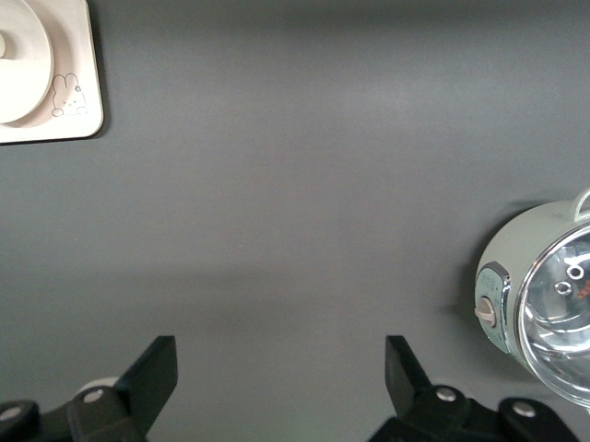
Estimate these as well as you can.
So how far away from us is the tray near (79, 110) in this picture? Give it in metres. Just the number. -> 0.555
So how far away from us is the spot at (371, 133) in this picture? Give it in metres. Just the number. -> 0.533
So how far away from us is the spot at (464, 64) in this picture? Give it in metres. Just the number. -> 0.508
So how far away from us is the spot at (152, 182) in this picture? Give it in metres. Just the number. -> 0.570
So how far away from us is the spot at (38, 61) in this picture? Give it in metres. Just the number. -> 0.547
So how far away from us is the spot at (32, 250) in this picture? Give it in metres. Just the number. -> 0.604
